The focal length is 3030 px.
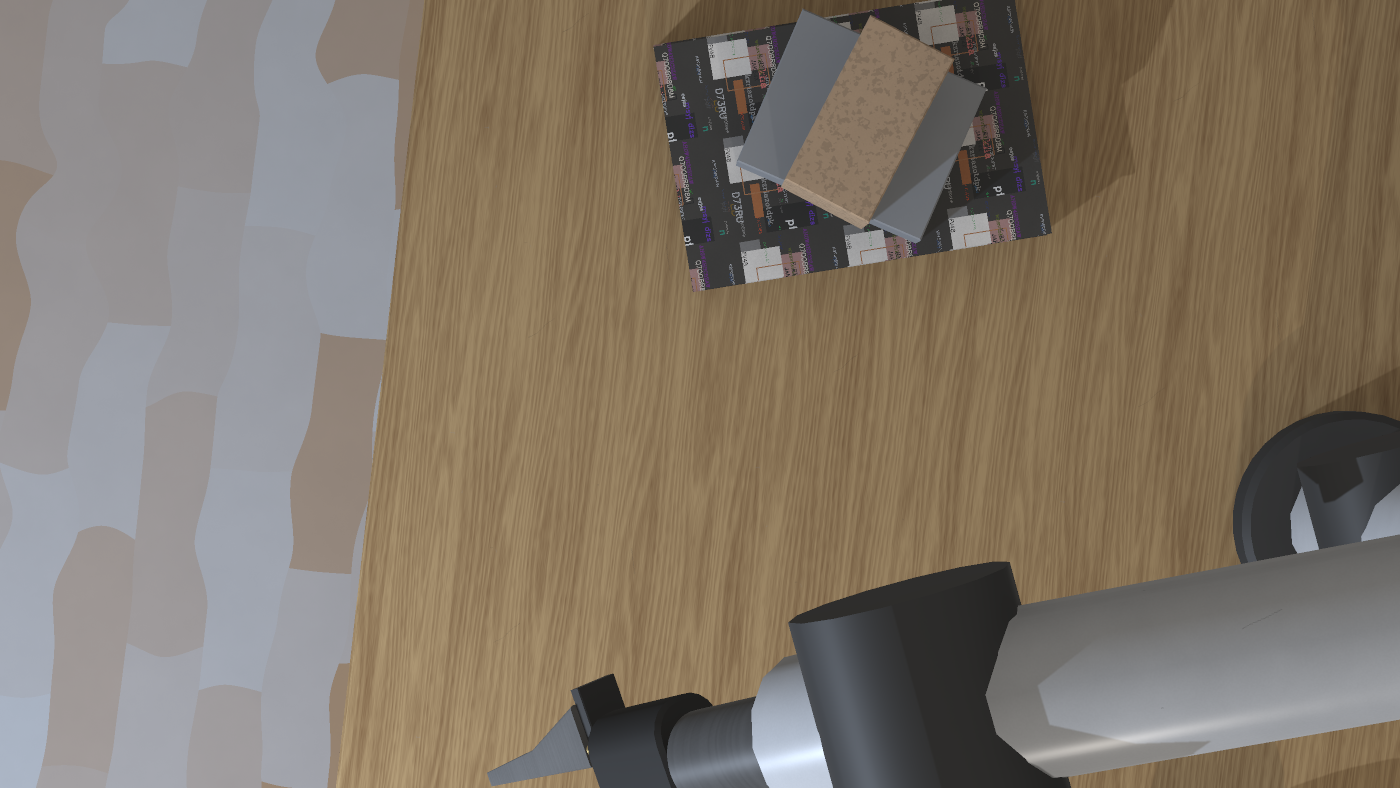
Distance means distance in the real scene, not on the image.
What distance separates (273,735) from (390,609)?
736 millimetres

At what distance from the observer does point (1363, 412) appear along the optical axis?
1.60 metres

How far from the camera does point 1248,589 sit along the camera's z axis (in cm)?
115.3

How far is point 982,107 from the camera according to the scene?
1.60 metres

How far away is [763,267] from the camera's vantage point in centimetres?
160.5

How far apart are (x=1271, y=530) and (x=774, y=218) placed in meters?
0.31

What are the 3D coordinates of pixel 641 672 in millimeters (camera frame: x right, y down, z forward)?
(-32, 150, 1632)

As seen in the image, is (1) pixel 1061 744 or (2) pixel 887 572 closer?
(1) pixel 1061 744

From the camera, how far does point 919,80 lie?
4.904 ft

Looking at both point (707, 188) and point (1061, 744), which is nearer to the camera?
point (1061, 744)

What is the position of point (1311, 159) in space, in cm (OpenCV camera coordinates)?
(32.9, -12.6, 162.8)

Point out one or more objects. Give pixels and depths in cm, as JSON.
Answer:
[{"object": "box", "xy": [867, 122], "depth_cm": 149.5}]

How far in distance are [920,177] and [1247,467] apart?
24.2 centimetres

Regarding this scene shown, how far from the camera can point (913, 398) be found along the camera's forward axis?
5.347ft

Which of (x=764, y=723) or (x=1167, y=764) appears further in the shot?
(x=1167, y=764)

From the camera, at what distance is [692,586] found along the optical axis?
1631 millimetres

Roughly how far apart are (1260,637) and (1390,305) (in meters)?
0.53

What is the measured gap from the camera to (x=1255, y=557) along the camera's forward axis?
1.60m
